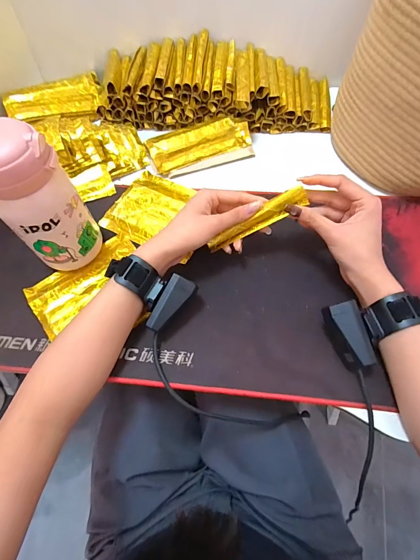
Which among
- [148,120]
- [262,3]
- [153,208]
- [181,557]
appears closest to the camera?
[181,557]

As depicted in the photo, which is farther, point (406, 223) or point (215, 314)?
point (406, 223)

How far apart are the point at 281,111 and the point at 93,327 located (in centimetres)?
45.0

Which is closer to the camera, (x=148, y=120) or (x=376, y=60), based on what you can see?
(x=376, y=60)

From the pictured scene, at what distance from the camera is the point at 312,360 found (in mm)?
352

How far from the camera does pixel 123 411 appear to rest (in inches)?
15.84

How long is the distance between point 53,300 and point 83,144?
0.250 meters

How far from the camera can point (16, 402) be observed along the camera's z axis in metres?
0.294

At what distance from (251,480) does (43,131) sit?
0.562m

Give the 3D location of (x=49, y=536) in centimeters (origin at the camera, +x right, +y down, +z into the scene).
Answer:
(-47.4, 75.9, 90.0)

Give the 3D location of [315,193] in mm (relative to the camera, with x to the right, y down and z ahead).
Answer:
(123, -101, 356)

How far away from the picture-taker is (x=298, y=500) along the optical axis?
37.6 centimetres

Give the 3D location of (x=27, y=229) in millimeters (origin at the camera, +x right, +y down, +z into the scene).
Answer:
(-197, -54, 328)

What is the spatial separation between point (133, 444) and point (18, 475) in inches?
6.77

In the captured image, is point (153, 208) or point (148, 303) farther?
point (153, 208)

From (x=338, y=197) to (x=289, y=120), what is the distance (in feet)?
0.789

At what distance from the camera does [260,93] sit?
19.07 inches

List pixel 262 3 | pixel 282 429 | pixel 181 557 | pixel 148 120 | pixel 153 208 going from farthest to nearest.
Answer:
pixel 262 3 > pixel 148 120 > pixel 153 208 > pixel 282 429 > pixel 181 557

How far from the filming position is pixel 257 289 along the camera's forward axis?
391 mm

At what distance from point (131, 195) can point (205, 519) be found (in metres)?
0.428

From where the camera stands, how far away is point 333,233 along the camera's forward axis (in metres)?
0.339

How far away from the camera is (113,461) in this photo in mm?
409

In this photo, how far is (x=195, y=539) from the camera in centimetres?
31.2
